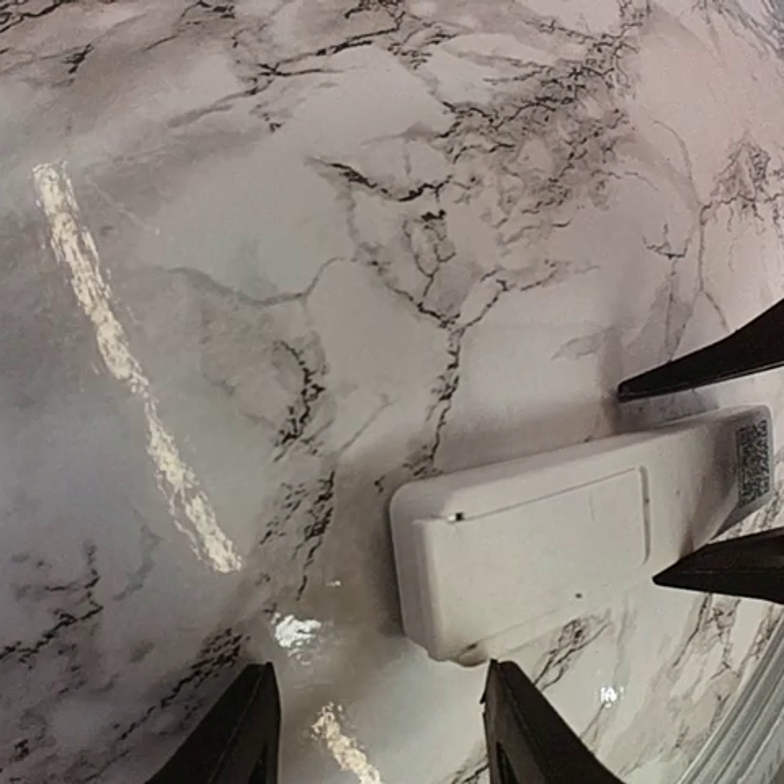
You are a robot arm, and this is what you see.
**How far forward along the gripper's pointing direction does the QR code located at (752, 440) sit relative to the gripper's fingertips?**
approximately 6.8 cm

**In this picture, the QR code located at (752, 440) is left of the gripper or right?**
right

